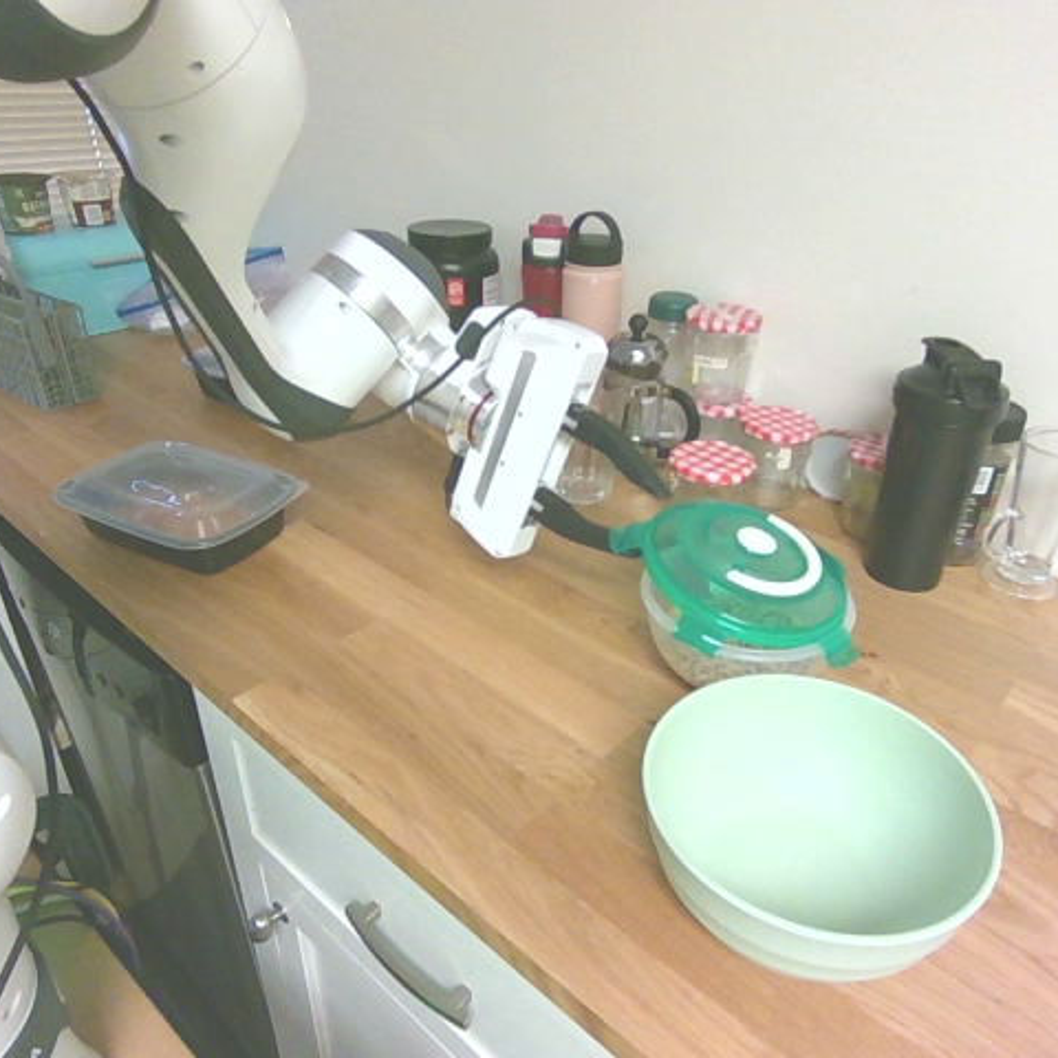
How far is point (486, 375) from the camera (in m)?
0.68
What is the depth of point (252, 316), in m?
0.57
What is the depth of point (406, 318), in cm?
66.4
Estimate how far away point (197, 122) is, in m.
0.45
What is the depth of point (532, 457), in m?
0.68
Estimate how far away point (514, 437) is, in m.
0.69
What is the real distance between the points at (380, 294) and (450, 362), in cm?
7.8
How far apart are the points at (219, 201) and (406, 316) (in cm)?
19.4
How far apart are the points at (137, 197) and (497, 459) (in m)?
0.32
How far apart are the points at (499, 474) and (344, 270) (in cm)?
19.7
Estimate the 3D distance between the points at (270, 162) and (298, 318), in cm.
16.1
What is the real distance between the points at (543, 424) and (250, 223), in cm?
25.5
